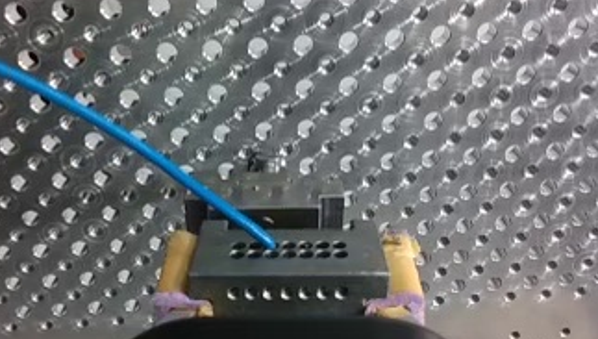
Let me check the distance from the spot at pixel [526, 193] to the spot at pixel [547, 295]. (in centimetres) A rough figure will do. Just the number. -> 7
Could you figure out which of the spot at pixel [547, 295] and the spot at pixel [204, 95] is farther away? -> spot at pixel [547, 295]
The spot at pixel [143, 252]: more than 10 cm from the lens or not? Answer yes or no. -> Yes
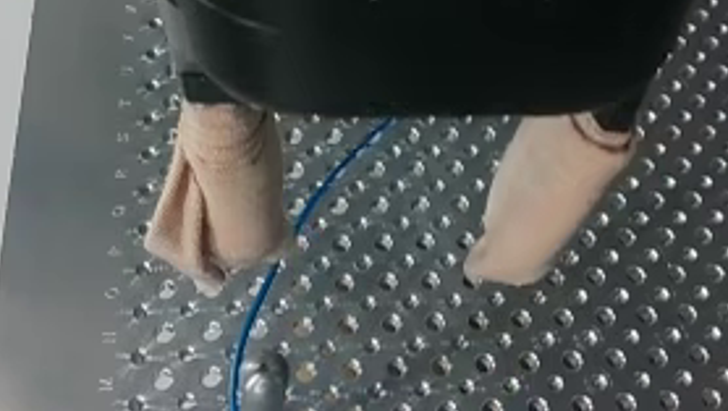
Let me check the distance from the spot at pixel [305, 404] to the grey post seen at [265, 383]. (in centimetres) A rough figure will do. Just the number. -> 16
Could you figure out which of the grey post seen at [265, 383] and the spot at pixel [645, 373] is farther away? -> spot at pixel [645, 373]
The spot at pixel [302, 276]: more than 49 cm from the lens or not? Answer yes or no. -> No
